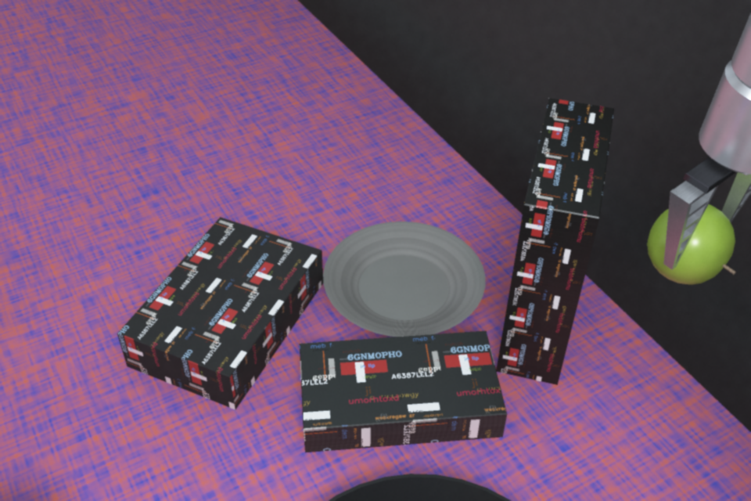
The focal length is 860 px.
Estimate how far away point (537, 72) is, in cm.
107.0
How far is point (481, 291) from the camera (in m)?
0.88
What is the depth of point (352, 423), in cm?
74.2
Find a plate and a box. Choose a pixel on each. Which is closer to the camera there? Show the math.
Plate: pixel (404, 279), depth ≈ 91.3 cm
Box: pixel (223, 311), depth ≈ 81.5 cm
Compare the depths: 81.5 < 91.3
Closer: box
